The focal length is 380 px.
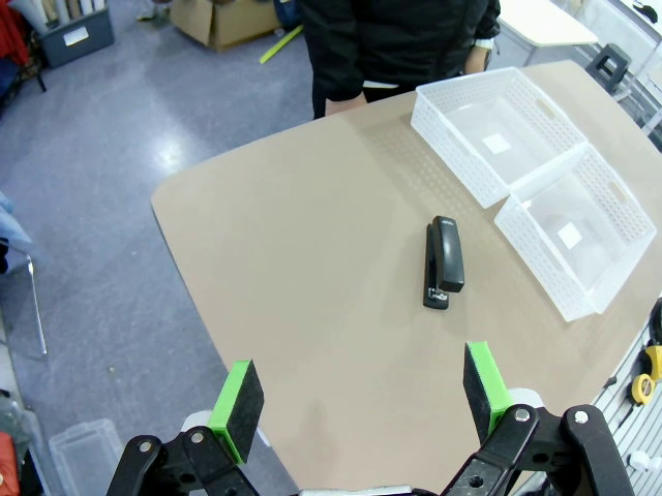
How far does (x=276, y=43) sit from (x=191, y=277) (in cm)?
215.3

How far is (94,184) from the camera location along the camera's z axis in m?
1.481

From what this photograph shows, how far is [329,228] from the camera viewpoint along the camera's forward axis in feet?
1.602

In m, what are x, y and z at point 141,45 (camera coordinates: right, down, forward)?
(-1.262, -1.374, 1.988)

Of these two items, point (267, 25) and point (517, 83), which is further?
point (267, 25)

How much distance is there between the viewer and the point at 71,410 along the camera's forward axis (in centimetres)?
104.6

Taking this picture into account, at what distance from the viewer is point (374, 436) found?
1.245 feet

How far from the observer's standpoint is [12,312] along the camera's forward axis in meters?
1.149

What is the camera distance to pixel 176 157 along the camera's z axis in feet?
5.270

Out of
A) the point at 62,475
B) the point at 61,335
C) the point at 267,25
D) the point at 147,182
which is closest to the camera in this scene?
the point at 62,475

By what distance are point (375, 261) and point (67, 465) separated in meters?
1.327

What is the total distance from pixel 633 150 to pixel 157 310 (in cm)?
160.9

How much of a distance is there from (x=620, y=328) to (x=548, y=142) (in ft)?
1.249

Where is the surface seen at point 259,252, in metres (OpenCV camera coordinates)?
(-0.090, -0.001, 0.460)

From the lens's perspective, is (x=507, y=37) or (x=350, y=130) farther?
(x=507, y=37)

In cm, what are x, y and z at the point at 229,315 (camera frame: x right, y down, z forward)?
(-11.9, 7.2, 41.9)

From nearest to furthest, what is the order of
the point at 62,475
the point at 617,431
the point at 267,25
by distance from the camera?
the point at 617,431 < the point at 62,475 < the point at 267,25

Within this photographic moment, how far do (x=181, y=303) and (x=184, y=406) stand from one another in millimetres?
380

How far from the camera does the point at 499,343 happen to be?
448 millimetres

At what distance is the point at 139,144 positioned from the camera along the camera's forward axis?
5.298 feet

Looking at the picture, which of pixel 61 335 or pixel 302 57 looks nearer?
pixel 61 335

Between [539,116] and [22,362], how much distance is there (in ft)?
6.014

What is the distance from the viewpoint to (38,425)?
3.111 feet
